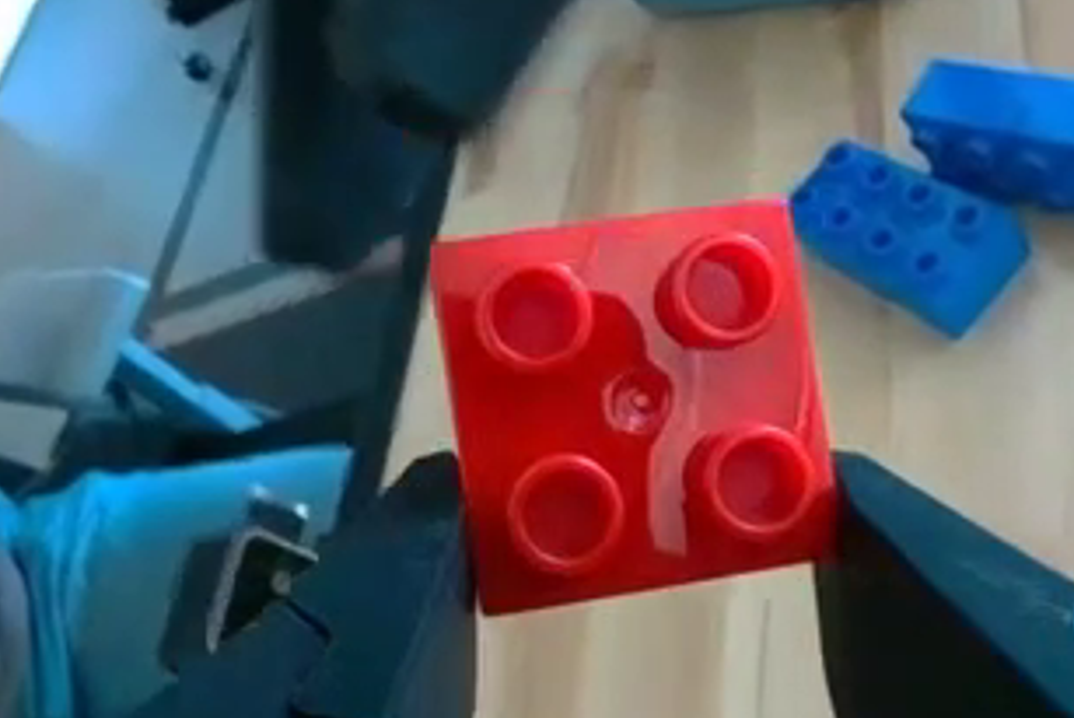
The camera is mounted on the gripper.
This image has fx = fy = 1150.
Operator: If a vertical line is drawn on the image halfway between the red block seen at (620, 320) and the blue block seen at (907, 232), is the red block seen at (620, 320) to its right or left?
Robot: Left.
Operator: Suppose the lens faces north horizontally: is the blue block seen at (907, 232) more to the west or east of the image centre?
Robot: East.
